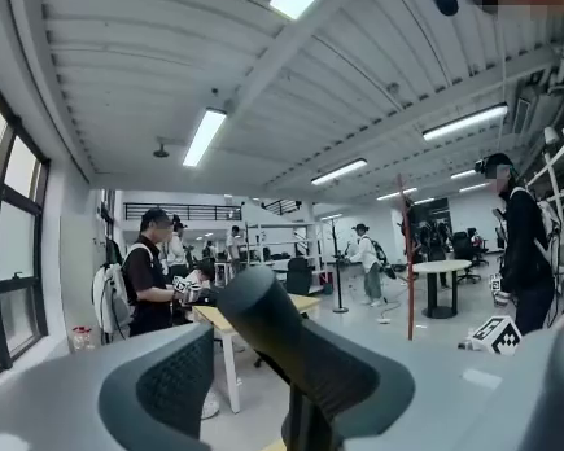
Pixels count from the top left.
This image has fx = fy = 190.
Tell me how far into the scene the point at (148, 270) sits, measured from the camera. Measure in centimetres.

101.1 centimetres.

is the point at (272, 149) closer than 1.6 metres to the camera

No.

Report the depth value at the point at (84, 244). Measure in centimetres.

161.3 centimetres.

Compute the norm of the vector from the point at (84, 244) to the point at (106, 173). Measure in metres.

1.899 metres.

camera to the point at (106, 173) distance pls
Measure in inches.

107.2 inches.

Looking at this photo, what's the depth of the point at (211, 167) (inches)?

137.7 inches.

